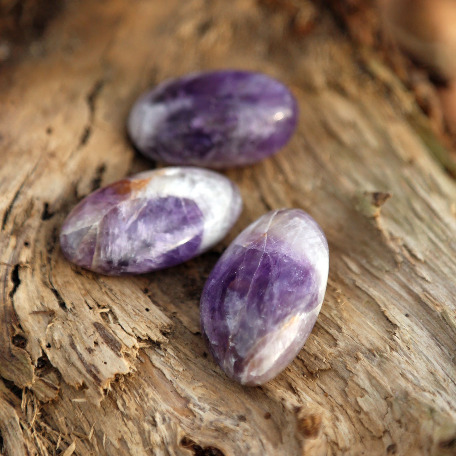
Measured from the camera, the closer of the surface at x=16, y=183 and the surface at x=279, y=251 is the surface at x=279, y=251.
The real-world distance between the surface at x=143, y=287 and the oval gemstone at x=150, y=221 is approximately 1.5 cm.
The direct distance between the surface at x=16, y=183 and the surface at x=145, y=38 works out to 6.7 cm.
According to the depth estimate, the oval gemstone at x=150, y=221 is 14.0 cm from the camera.
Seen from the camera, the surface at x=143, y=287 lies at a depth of 14.4 cm.
